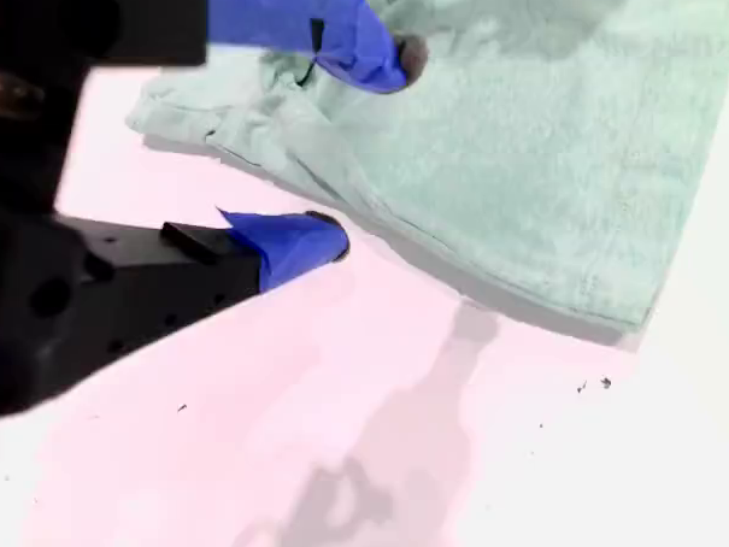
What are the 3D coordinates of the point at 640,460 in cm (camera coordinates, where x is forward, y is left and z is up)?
(14.0, -7.4, -5.5)

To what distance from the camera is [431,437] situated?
17.5 centimetres

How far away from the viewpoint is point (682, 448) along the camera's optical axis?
135mm

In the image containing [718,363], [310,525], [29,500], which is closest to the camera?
[718,363]

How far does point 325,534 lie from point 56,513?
15.7cm

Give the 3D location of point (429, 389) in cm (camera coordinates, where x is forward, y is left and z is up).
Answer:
(17.9, -2.3, -4.4)

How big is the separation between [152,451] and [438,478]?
0.457ft

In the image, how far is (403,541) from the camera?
17.1 centimetres

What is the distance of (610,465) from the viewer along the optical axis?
0.471 ft

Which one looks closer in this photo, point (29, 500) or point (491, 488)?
point (491, 488)

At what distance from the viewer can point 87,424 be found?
0.27 meters

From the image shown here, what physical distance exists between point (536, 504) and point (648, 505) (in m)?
0.03

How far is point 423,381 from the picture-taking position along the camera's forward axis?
0.18 metres

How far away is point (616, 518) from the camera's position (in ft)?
0.46

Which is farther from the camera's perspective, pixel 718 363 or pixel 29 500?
pixel 29 500

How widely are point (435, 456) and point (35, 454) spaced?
22.7cm

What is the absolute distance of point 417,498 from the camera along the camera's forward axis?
17.3 centimetres

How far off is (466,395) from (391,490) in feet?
0.14

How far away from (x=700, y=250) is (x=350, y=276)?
12.0cm

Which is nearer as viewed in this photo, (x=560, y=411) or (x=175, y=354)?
(x=560, y=411)

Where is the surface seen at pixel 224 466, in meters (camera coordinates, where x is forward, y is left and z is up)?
(0.221, 0.056, -0.086)

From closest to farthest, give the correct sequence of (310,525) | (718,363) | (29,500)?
(718,363)
(310,525)
(29,500)

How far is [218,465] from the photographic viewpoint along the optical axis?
222 millimetres
